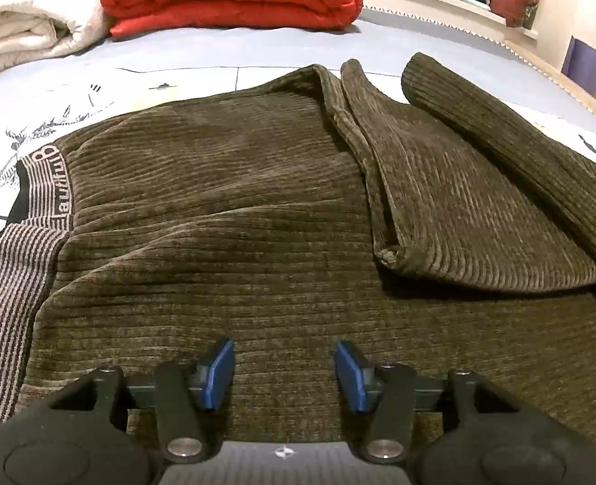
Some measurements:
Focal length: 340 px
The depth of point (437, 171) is 22.0 cm.
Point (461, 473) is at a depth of 4.7 cm.
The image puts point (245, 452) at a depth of 5.7 cm.
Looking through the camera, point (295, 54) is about 50.7 cm away.
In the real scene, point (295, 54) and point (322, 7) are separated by 26.4 cm, point to point.
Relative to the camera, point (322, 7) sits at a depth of 63.8 cm.
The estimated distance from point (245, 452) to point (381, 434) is 2.9 cm.
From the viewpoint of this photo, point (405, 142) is 23.3 cm away.
